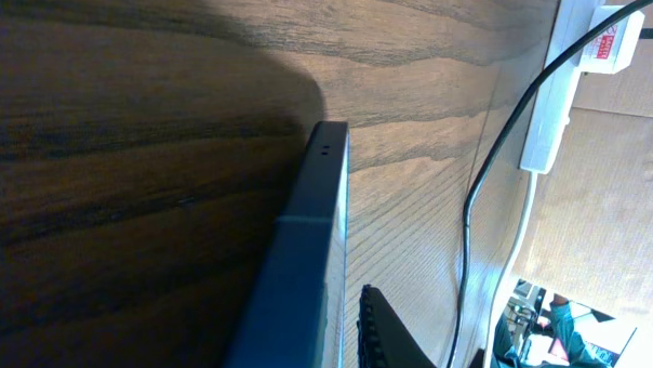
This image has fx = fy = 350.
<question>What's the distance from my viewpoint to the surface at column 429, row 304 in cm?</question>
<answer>Around 22.6 cm</answer>
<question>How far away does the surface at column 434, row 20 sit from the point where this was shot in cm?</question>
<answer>Around 12.2 cm</answer>
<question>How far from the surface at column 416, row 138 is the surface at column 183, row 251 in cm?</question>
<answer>Around 9.9 cm</answer>
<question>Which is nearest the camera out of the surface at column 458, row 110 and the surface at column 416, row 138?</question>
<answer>The surface at column 416, row 138</answer>
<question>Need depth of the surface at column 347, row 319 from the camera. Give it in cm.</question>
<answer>Around 13.4 cm</answer>
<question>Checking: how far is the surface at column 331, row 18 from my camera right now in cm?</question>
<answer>Around 8.2 cm</answer>
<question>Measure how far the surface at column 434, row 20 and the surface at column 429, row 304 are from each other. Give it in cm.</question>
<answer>Around 17.3 cm</answer>
